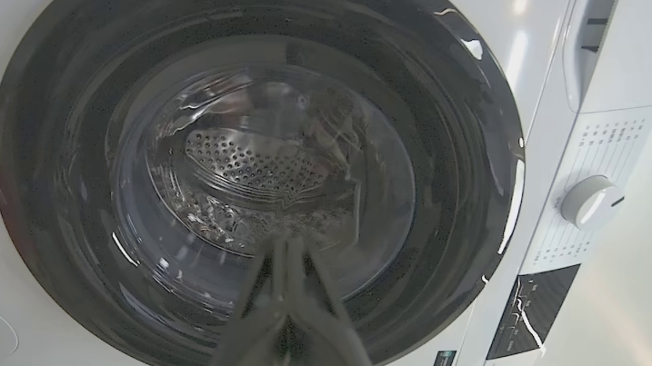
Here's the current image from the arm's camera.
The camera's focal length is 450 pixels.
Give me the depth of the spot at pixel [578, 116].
Approximately 42.3 centimeters.

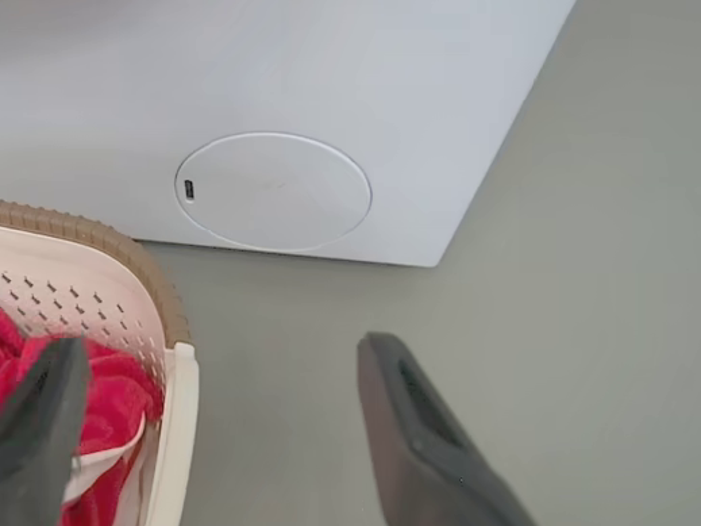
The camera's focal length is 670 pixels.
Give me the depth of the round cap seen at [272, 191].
Approximately 35.0 centimeters.

